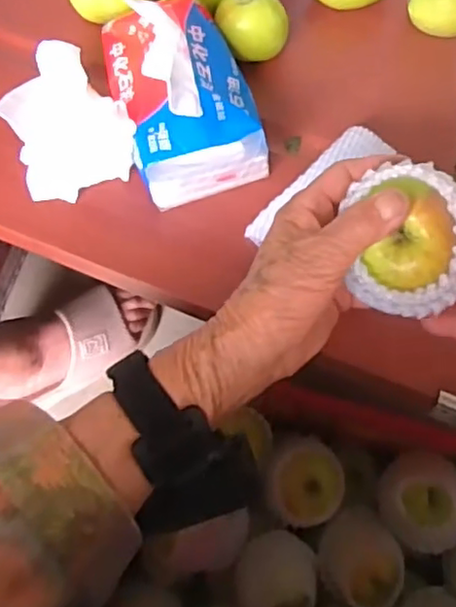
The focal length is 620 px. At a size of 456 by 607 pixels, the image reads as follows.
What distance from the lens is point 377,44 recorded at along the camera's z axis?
51.1cm

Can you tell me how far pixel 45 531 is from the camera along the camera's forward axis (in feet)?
1.007

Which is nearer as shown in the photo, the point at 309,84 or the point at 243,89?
the point at 243,89

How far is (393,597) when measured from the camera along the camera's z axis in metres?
0.592

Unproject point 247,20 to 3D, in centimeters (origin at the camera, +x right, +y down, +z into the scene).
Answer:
(1.4, -22.1, 45.1)

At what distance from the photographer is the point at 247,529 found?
25.06 inches

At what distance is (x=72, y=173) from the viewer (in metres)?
0.456

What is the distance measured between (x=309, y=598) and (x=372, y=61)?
468 millimetres

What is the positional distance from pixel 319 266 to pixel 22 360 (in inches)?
21.14

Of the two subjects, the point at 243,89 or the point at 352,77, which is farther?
the point at 352,77

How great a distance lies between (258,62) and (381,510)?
415 millimetres

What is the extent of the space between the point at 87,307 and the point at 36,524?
1.746 ft

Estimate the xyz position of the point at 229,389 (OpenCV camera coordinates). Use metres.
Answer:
(0.002, 0.039, 0.326)

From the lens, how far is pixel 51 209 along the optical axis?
46.5 cm

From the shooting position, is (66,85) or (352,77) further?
(352,77)

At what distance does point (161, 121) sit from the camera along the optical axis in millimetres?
415

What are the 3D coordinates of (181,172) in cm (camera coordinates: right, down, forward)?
(-3.2, -9.2, 42.2)

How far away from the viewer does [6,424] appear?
0.333m

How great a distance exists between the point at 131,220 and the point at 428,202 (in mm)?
240

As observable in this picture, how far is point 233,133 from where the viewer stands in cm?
41.3

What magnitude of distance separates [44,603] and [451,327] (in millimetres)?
241
